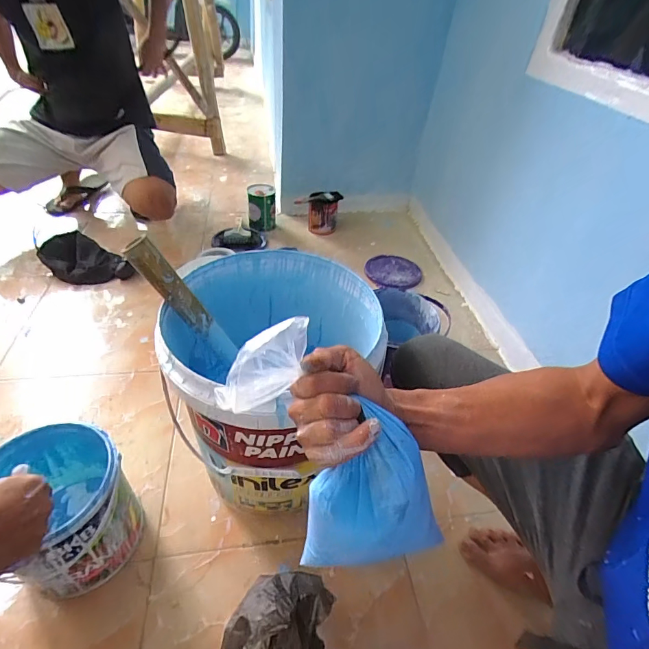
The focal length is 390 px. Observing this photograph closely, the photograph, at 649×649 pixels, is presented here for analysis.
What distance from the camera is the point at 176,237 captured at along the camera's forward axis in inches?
60.35

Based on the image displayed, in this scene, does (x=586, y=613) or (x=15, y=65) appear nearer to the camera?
(x=586, y=613)

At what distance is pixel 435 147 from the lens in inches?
61.30

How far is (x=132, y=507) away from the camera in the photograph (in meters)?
0.619

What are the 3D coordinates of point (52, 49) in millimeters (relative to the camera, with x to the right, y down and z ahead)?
(-837, -845, 1214)

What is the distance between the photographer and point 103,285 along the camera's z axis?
3.694ft

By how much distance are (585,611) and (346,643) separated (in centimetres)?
34.6

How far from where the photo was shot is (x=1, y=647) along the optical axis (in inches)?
21.18

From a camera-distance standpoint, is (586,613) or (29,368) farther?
(29,368)

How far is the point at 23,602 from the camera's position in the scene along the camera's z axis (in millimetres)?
567

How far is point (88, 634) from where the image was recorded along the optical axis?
0.570 meters

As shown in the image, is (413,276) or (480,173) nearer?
(413,276)

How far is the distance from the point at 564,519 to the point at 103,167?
1.570m

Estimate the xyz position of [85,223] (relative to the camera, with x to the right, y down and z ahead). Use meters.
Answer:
(-0.891, -0.377, 1.471)

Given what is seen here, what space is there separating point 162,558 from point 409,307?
68.0 centimetres

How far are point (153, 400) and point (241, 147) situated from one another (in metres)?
1.732

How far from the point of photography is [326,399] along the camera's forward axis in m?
0.301

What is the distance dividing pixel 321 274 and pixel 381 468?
1.325 ft

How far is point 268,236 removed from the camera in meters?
1.456

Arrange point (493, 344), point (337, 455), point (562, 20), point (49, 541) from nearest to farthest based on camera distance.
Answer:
point (337, 455)
point (49, 541)
point (562, 20)
point (493, 344)

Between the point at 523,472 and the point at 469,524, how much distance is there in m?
0.287

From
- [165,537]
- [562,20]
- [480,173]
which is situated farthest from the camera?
[480,173]

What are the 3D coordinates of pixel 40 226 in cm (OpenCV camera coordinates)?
(-97.0, -33.4, 135.0)
